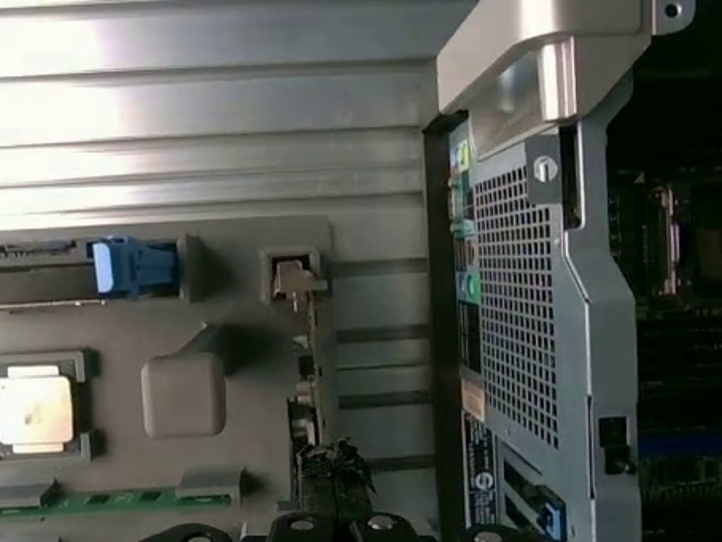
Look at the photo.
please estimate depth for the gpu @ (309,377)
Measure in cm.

roughly 29.3 cm

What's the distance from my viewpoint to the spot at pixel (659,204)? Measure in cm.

roughly 37.6 cm

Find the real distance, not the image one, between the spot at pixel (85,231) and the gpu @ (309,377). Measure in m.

roughly 0.165 m

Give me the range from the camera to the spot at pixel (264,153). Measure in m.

roughly 0.367 m

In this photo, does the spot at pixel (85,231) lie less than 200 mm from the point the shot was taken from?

no

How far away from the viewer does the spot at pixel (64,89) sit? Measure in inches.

roughly 13.9 in

